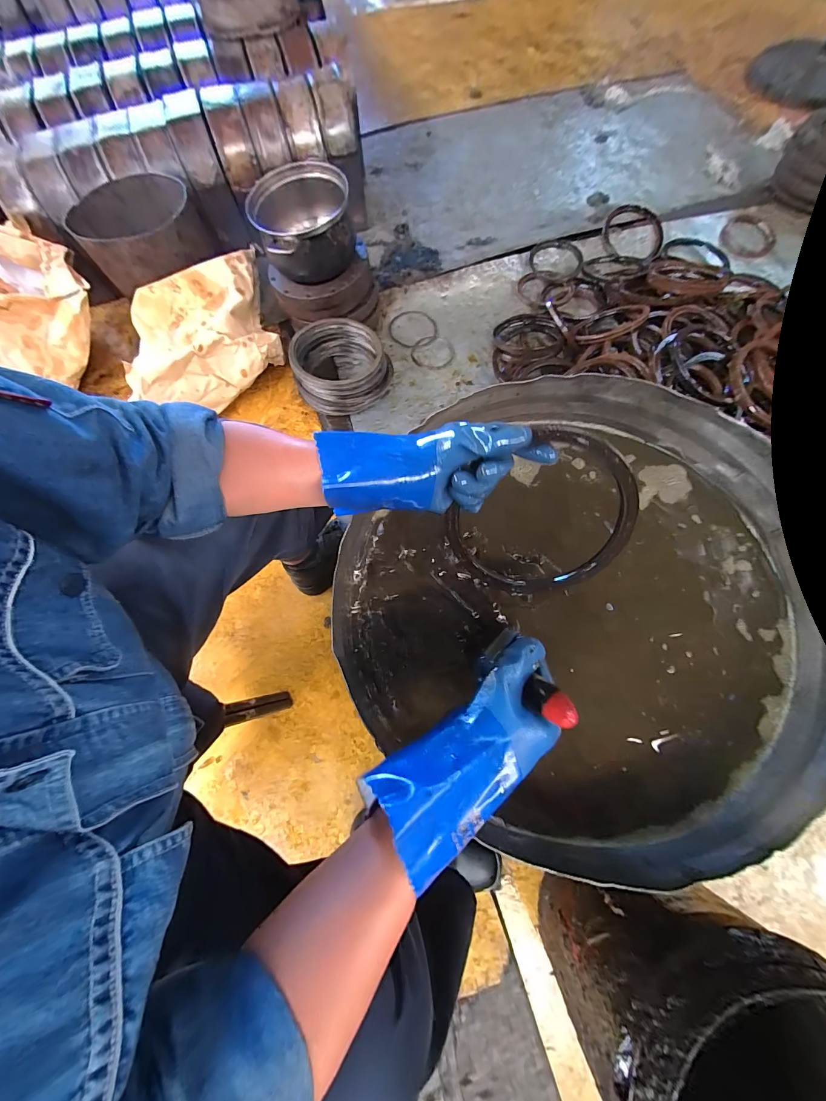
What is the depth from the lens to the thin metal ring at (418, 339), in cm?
101.6
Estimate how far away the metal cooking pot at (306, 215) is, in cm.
86.1
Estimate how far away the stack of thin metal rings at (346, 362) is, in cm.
89.5
